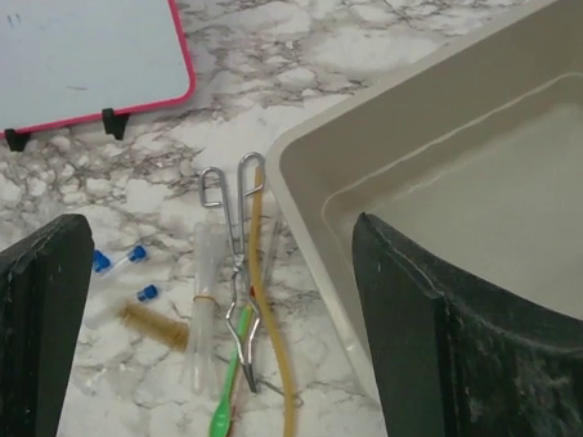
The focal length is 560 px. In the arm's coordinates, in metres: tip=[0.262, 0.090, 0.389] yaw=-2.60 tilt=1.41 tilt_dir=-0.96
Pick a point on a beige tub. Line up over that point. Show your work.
Beige tub: at (564, 151)
Going straight down, the gripper lands at: (402, 390)
Gap right in the image ~ 0.167 m
Gap up in the image ~ 0.186 m
Image right, in the arm's axes = (cos(yaw), sin(yaw)) = (cos(-2.60), sin(-2.60)) = (-0.857, -0.516)
Image up, in the arm's axes = (-sin(yaw), cos(yaw)) = (0.516, -0.857)
Move = gap right * image right + gap up * image up = 0.167 * (-0.857, -0.516) + 0.186 * (0.516, -0.857) = (-0.047, -0.246) m
Goal = tip + move = (0.262, 0.090) + (-0.047, -0.246) = (0.215, -0.156) m
Distance to move = sqrt((-0.047)**2 + (-0.246)**2) = 0.250 m
Already lined up (within 0.02 m)? 0.250 >= 0.02, so no
